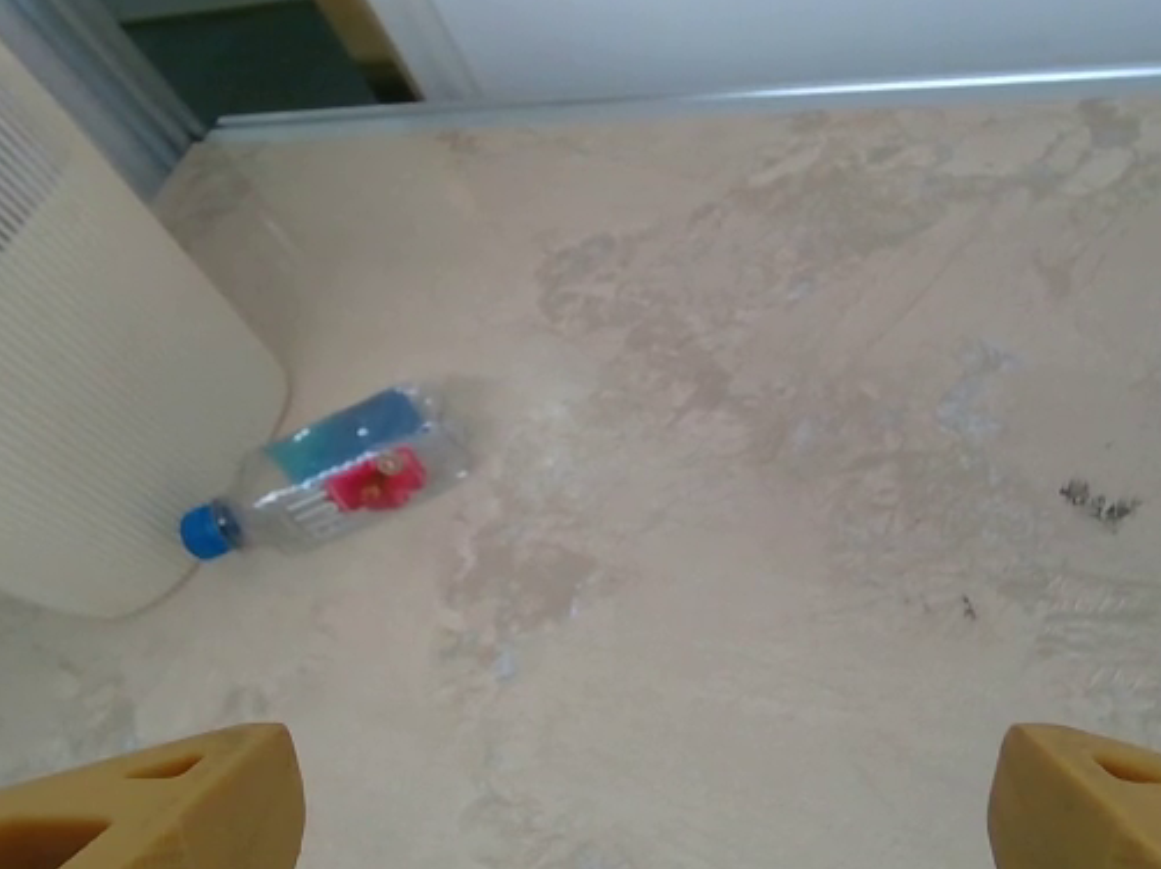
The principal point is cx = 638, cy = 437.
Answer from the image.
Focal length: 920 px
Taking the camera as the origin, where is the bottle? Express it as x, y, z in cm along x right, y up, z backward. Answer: -13.9, -1.0, -48.9
